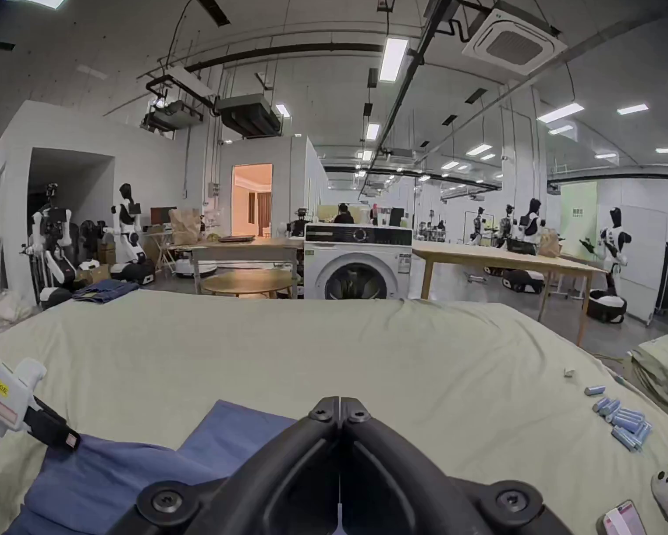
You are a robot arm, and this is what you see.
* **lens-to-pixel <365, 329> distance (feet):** 2.1
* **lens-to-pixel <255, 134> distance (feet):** 18.3
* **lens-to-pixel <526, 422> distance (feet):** 0.9
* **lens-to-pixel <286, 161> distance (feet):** 19.6
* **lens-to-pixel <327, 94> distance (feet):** 22.7
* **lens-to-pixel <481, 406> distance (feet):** 1.1
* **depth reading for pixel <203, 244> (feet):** 4.8
